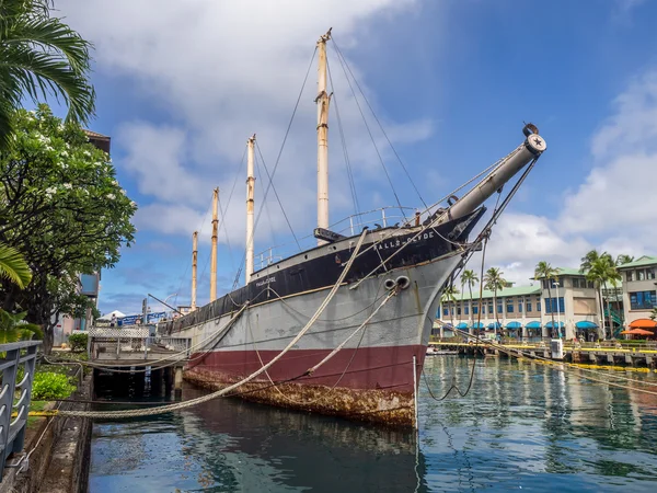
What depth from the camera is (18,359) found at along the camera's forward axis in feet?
17.1

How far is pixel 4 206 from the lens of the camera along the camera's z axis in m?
13.5

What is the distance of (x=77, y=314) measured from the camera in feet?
90.2

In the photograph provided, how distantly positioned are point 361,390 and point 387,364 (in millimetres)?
1239

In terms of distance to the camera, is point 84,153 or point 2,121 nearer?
point 2,121

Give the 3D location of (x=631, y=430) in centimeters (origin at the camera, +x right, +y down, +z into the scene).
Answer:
(921, 558, 1465)

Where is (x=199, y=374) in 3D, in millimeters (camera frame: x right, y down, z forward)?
(-6677, 6620, 24984)

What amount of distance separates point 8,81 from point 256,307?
1235cm

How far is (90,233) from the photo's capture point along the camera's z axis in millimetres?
14898

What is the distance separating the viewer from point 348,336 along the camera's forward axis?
48.0ft

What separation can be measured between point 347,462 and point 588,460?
5.66m

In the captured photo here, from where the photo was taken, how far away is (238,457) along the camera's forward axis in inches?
454

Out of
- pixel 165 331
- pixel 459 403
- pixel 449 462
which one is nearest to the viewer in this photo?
pixel 449 462

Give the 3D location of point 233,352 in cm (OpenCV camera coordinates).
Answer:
(-406, 453, 2064)

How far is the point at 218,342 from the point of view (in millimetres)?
22766

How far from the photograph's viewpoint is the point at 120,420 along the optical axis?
54.8 ft

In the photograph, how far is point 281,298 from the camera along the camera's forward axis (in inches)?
664

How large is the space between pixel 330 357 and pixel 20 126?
983 centimetres

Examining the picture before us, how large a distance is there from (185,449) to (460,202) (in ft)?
32.6

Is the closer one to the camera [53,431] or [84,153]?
[53,431]

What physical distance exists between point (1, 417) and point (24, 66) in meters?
5.58

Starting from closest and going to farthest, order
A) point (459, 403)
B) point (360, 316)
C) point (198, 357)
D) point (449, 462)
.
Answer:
1. point (449, 462)
2. point (360, 316)
3. point (459, 403)
4. point (198, 357)

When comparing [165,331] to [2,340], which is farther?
[165,331]
